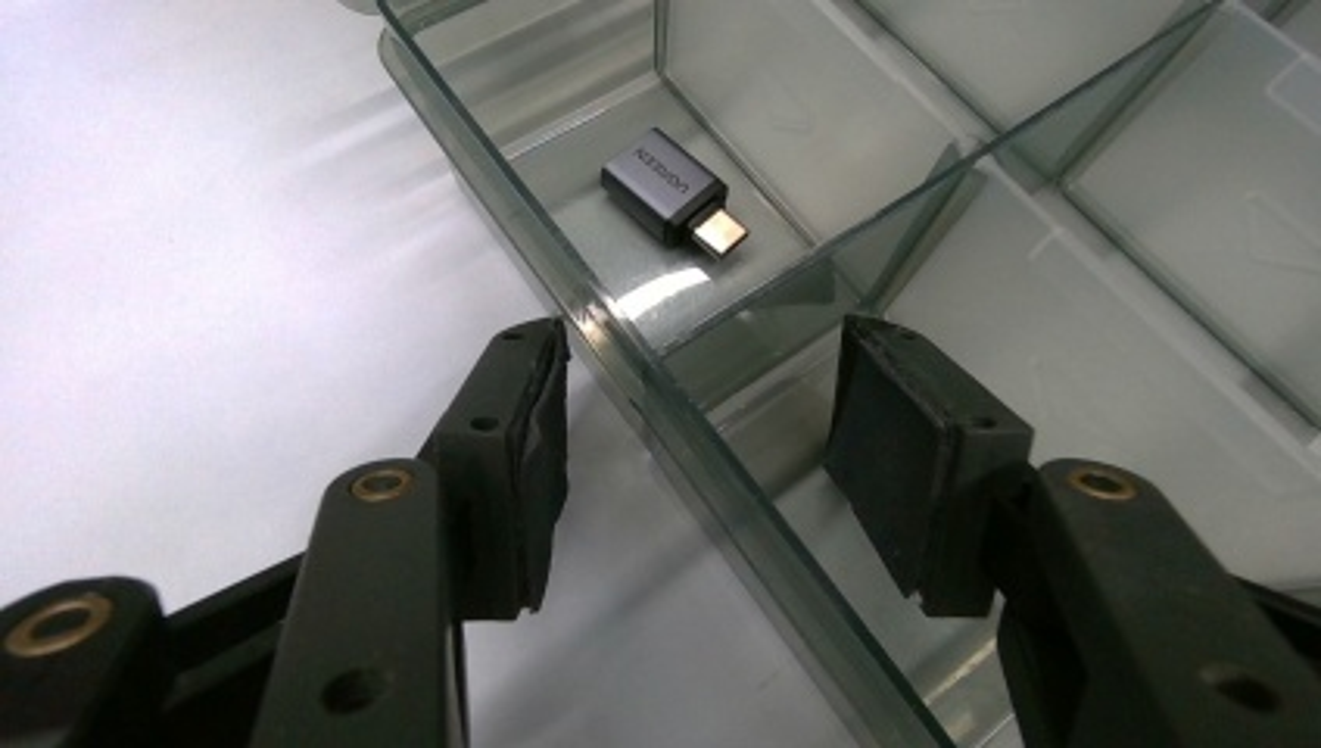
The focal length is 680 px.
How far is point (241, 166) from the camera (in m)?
0.13
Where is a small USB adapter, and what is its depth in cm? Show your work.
Position in the image: (668, 191)
Endpoints: (625, 153), (732, 248)
Size in the image = sqrt((732 - 625)^2 + (248 - 153)^2) = 143 px
Actual size ≈ 2.6 cm
Distance from the camera = focal length * actual size / size in the image = 680 * 2.6 / 143 = 12.4 cm
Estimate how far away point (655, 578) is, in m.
0.10
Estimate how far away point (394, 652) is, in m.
0.04
